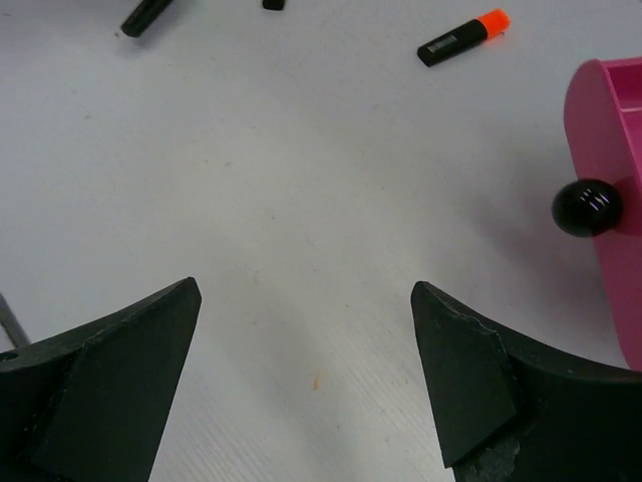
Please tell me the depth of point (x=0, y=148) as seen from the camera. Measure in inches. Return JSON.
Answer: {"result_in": 13.7}
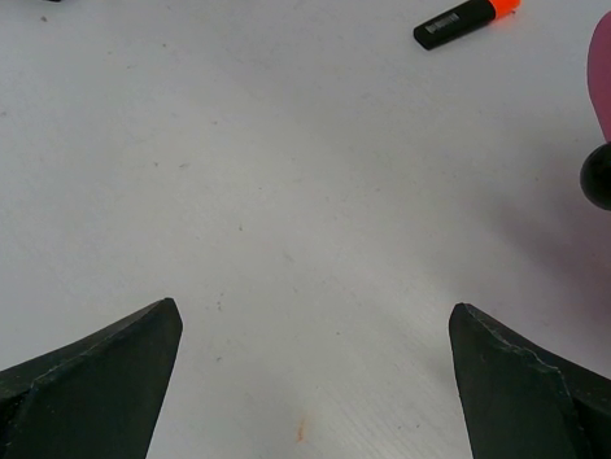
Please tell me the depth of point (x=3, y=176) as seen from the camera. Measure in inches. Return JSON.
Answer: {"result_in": 14.3}
